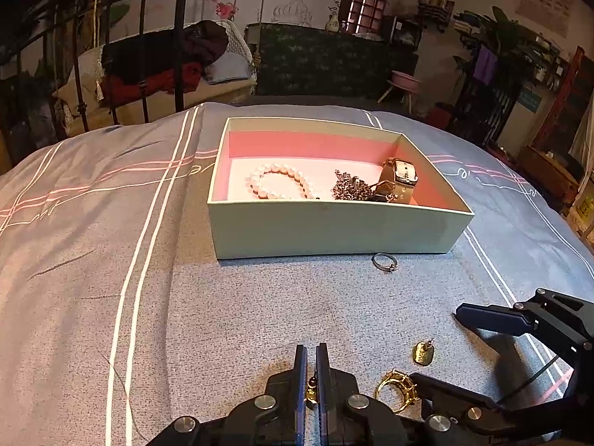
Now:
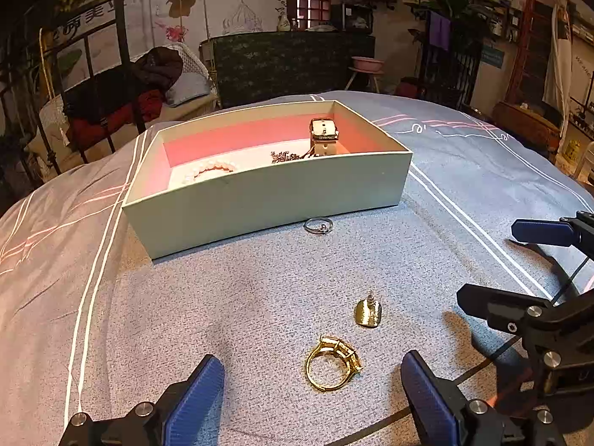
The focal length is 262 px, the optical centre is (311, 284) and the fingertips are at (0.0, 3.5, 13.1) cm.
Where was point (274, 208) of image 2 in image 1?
[353, 240]
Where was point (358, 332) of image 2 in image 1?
[414, 369]
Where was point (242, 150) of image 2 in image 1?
[306, 159]
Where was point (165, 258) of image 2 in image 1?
[234, 262]
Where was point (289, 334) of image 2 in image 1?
[365, 363]
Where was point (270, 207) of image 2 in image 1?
[351, 239]
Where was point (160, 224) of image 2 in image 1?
[244, 231]
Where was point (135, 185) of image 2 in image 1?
[217, 181]
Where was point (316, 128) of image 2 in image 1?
[399, 169]
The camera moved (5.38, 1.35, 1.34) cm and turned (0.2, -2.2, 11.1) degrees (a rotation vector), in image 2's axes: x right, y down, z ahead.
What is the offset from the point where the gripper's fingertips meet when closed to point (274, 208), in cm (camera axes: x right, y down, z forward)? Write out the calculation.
Match in image 1: (353, 240)
Lens distortion: small
With the camera's turn undone = (353, 240) rotated by (-0.2, 2.2, -11.1) degrees = (354, 232)
Parallax in x = 354 - 274 = 80 px
Pixels from centre = 354 - 311 = 43 px
Depth = (focal length × move right - pixels from centre × move ahead) / parallax = (262 × 5.38 - 43 × 1.34) / 80 = (1409.56 - 57.62) / 80 = 1351.94 / 80 = 16.9 cm
Right of the camera ≈ -2.5 cm
Down from the camera ≈ -5.1 cm
Offset = (right, down, depth) - fingertips = (-2.5, -5.1, 16.9) - (0.0, 3.5, 13.1) = (-2.5, -8.6, 3.8) cm
Is that point where the fingertips would close? no
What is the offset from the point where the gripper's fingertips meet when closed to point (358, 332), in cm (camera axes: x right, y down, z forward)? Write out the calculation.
Match in image 1: (414, 369)
Lens distortion: too large to triangulate
Depth ≈ 12.8 cm
Right of the camera = (x - centre x) × depth / focal length = (358 - 311) × 12.8 / 262 = 2.3 cm
Down from the camera = (y - centre y) × depth / focal length = (332 - 284) × 12.8 / 262 = 2.3 cm
Offset = (right, down, depth) - fingertips = (2.3, 2.3, 12.8) - (0.0, 3.5, 13.1) = (2.3, -1.2, -0.3) cm
Is that point where the fingertips would close? maybe
